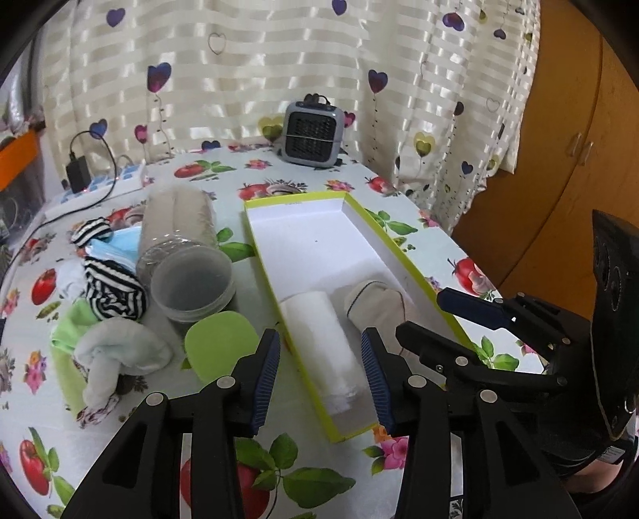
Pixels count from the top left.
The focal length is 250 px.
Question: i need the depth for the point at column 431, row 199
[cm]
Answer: Roughly 91.8 cm.

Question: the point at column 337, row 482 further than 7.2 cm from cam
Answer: yes

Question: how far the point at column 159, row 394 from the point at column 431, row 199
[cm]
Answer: I'd say 105.7 cm.

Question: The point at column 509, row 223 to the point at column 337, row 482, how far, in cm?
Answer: Looks like 100.4 cm.

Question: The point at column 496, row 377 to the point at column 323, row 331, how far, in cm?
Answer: Around 13.7 cm.

